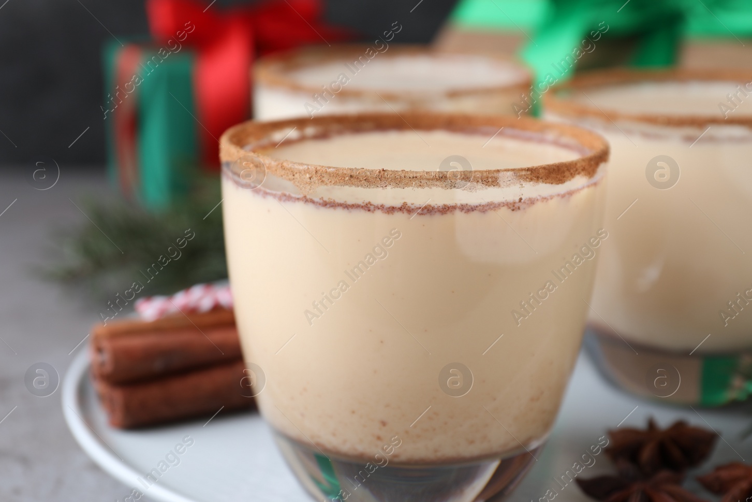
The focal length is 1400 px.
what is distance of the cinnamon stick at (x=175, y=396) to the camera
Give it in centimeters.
34.5
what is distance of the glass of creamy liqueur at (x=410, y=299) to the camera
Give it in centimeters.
27.7
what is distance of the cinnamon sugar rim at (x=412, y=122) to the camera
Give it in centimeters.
31.9
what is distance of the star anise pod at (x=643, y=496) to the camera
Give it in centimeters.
30.1
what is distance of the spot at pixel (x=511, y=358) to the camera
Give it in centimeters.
28.8
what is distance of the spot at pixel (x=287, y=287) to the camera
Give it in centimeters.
28.6
